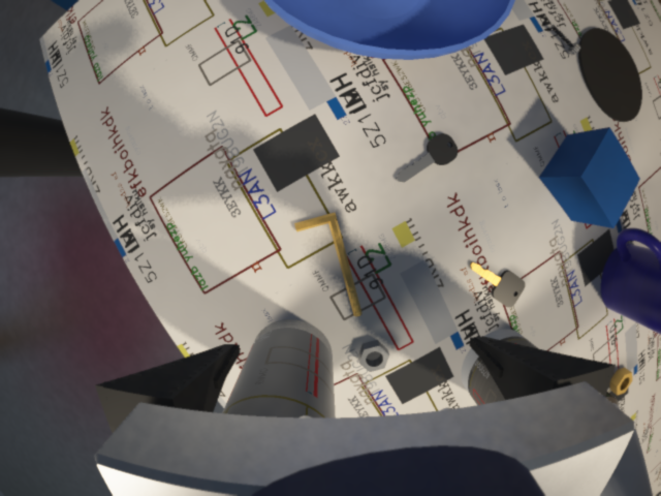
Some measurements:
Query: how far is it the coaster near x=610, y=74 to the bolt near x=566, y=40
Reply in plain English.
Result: ~2.4 in
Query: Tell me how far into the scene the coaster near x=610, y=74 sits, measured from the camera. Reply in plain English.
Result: I'd say 7.6 in.
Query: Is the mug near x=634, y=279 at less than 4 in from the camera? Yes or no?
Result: No.
